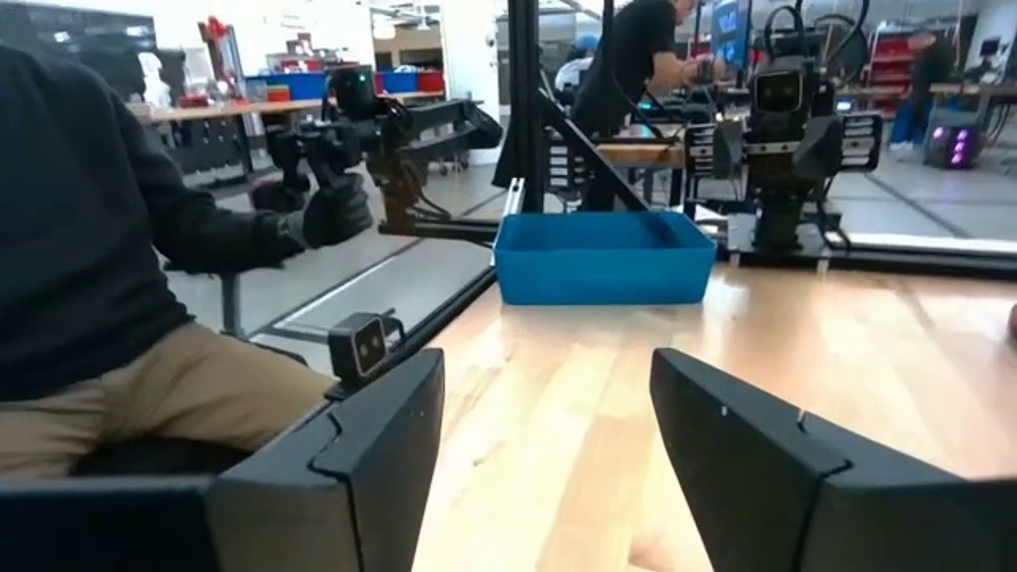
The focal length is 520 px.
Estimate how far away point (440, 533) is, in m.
0.304
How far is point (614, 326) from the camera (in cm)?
54.9
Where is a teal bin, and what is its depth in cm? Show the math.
Location: (580, 259)
Opposite edges: (494, 258), (714, 258)
Size in the image = 714 - 494 = 220 px
Physical size: about 24.4 cm
Depth = focal length * physical size / size in the image = 520 * 24.4 / 220 = 57.7 cm
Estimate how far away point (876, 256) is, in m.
0.667
